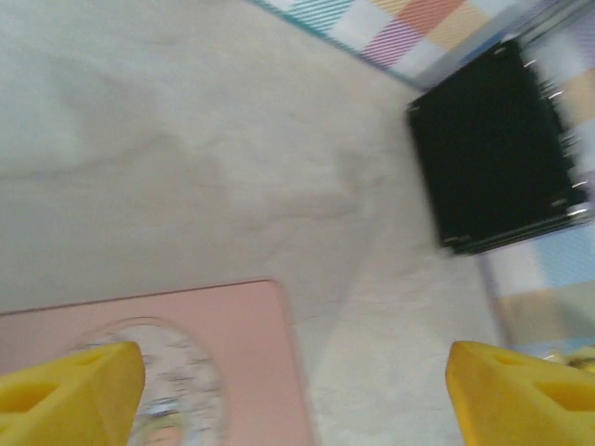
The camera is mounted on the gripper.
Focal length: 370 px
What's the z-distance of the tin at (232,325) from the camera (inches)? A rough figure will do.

10 in.

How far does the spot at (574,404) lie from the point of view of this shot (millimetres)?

71 mm.

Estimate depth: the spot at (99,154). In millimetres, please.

334 mm.

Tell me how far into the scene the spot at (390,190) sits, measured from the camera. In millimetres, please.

593 mm.

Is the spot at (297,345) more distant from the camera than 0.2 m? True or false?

True.

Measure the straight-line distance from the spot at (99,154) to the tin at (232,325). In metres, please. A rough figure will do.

0.21 m.

